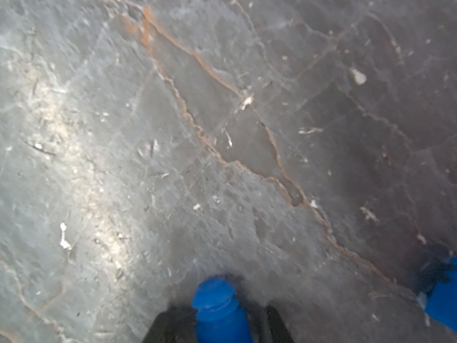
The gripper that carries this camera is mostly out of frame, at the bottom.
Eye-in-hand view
Q: Give me the in-plane correction for aiming the gripper at the blue stopper at pixel (222, 332). Answer in centimetres.
A: right: 0.2, up: 0.6
Q: Guess how far the blue stopper at pixel (222, 332) is from the lens. Answer in centimetres.
A: 9.0
